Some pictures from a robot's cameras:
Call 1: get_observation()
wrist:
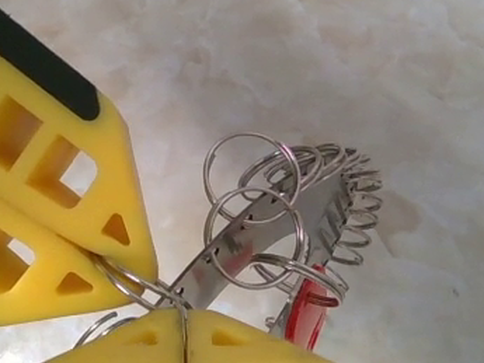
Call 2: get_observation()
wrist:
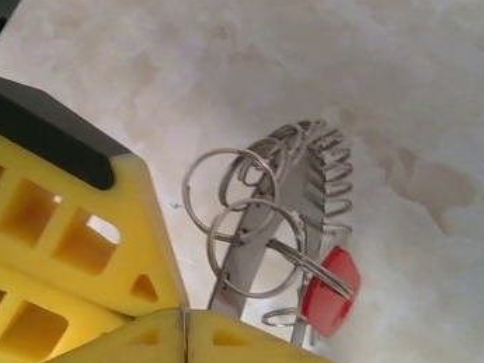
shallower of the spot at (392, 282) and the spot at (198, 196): The spot at (392, 282).
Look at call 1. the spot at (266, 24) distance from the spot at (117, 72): 10.2 centimetres.
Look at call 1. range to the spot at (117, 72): 35.5 centimetres.
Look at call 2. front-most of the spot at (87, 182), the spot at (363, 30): The spot at (87, 182).
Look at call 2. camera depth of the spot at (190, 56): 33.1 centimetres.
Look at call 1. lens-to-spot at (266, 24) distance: 35.4 centimetres.
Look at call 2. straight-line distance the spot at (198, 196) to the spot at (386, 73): 11.8 centimetres.
